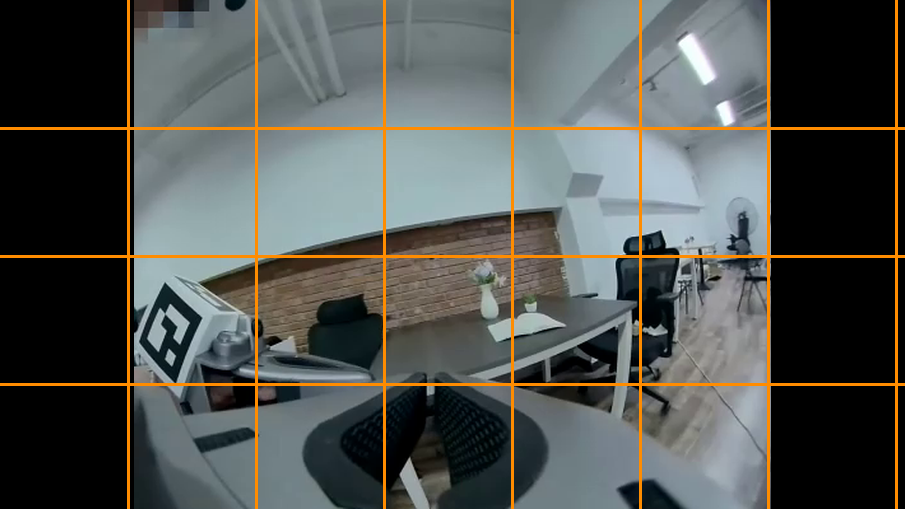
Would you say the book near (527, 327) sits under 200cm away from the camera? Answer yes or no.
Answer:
yes
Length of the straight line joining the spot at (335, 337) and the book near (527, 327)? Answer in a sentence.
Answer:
The estimated distance from the book near (527, 327) to the spot at (335, 337) is 103.9cm.
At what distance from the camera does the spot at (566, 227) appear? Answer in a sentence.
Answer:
The distance between the camera and the spot at (566, 227) comes out to 156.4cm.
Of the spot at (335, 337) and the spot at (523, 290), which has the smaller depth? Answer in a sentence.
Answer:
Between the spot at (335, 337) and the spot at (523, 290), the one closer to the camera is the spot at (335, 337).
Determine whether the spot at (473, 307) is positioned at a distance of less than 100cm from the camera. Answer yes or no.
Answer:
no
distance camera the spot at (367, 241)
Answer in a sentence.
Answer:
From the lens, the spot at (367, 241) is about 131.0cm away.
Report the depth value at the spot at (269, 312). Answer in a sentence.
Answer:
Along the camera's viewing axis, the spot at (269, 312) is 104.4cm out.
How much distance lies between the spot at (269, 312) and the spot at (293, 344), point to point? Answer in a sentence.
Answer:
The spot at (269, 312) and the spot at (293, 344) sit about 39.4cm from each other.
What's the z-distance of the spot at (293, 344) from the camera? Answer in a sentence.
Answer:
Relative to the camera, the spot at (293, 344) sits at a depth of 93.7cm.
